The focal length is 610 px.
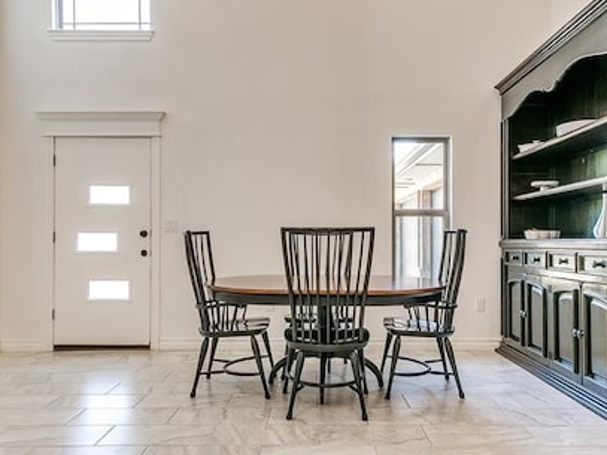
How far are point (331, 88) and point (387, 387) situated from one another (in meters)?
2.62

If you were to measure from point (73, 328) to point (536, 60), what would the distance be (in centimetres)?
438

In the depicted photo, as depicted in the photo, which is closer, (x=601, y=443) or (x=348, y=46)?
(x=601, y=443)

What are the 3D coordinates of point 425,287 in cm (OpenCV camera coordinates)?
(75, 36, 377)

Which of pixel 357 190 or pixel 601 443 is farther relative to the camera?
pixel 357 190

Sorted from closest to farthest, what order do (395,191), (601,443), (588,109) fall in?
(601,443) → (588,109) → (395,191)

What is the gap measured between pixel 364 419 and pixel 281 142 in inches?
106

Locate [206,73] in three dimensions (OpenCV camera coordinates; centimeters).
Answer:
(-86, -137, 528)

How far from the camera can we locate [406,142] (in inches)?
213

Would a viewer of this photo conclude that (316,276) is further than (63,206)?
No

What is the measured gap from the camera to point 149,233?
5.32 meters

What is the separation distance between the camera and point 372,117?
17.4 feet

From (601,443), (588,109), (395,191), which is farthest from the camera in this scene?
(395,191)

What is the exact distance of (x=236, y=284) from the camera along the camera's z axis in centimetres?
385

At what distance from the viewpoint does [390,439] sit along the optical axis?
10.1 feet

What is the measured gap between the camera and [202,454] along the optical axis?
2.85 metres

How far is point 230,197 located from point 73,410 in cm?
230

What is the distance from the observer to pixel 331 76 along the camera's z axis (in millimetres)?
5276

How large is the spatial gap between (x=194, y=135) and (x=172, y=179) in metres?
0.44

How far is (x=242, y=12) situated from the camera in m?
5.23

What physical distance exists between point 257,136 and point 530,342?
2.75 meters

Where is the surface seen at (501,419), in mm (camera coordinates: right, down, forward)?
(1072, 1034, 3410)

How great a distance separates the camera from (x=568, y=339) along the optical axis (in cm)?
398
